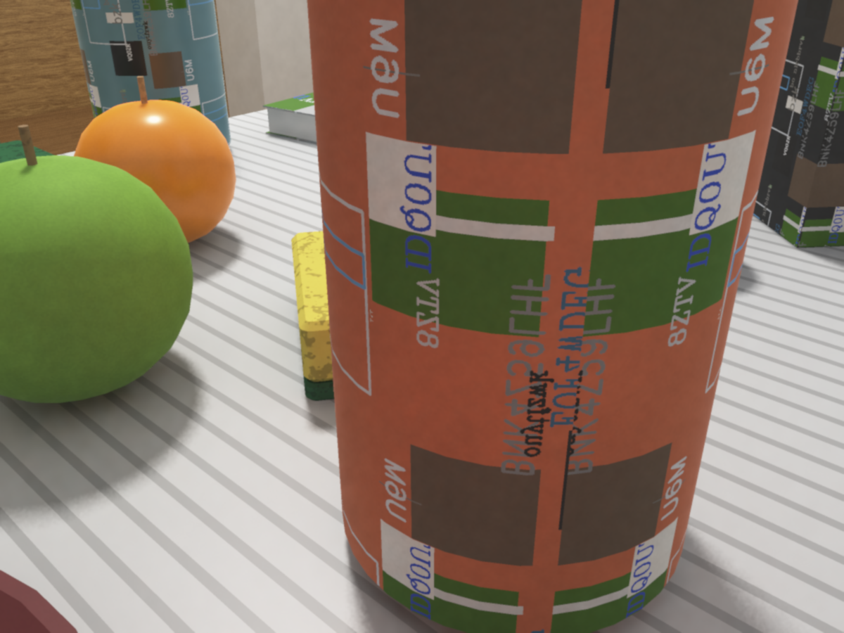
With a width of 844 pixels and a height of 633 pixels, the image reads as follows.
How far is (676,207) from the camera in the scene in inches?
4.21

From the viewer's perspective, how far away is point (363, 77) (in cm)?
10.7

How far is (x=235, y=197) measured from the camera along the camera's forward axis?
381 mm

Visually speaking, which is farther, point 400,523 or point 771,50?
point 400,523

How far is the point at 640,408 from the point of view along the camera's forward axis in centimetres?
12.3

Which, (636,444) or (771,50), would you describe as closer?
(771,50)

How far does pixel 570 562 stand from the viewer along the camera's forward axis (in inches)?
5.31

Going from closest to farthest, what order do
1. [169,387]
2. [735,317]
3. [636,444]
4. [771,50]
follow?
[771,50]
[636,444]
[169,387]
[735,317]

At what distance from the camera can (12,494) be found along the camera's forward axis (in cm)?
18.9

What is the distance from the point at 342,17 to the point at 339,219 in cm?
3.1

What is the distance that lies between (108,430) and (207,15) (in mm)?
272

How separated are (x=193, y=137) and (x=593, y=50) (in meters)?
0.23

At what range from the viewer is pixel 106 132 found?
29.1 cm

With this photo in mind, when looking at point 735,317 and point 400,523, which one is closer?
point 400,523

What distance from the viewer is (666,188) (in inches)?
4.12

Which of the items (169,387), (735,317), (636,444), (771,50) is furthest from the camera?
(735,317)

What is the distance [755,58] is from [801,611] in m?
0.11

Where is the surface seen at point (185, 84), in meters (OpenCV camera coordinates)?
(-0.124, -0.121, 0.403)

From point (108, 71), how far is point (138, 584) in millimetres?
310

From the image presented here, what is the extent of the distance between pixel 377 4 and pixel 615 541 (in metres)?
0.10

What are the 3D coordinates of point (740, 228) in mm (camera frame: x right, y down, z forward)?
(50, -14, 120)

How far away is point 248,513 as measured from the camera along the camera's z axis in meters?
0.18

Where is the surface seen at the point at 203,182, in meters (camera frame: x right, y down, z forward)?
(-0.085, -0.052, 0.300)
